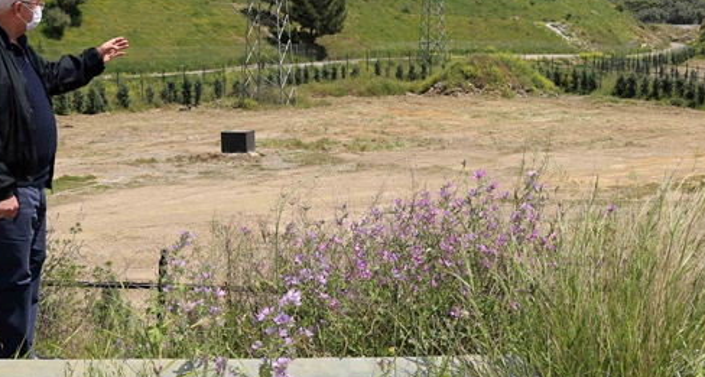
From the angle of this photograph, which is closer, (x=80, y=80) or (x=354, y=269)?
(x=354, y=269)

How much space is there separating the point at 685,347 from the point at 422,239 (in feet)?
5.69

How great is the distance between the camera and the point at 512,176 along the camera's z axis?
1943 centimetres

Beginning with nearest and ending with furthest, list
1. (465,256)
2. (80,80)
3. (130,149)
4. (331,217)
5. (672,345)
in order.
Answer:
(672,345) < (465,256) < (80,80) < (331,217) < (130,149)

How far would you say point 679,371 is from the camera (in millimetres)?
2613

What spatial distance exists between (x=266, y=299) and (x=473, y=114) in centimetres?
3051

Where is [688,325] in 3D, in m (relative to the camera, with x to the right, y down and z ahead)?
(0.96, 0.40, 2.74)

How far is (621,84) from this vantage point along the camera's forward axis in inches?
1627

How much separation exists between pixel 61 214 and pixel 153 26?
1803 inches

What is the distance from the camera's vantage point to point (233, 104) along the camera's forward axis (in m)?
37.4

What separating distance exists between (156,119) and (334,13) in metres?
33.5

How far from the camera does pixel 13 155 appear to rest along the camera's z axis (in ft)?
14.2

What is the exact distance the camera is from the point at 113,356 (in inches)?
138

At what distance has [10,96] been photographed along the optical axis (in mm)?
4299

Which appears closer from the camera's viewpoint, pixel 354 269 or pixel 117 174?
pixel 354 269

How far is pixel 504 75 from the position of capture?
41.9 meters

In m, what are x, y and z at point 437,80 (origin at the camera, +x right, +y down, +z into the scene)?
(3.62, -4.64, 41.70)

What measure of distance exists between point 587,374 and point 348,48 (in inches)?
2617

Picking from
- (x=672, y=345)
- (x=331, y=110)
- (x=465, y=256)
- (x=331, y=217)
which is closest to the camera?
(x=672, y=345)

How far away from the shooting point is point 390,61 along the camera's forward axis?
53.8m

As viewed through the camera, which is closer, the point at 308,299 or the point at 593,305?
the point at 593,305

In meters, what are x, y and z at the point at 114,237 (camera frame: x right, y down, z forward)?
(-3.52, 0.72, 15.35)

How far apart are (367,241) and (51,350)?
137 cm
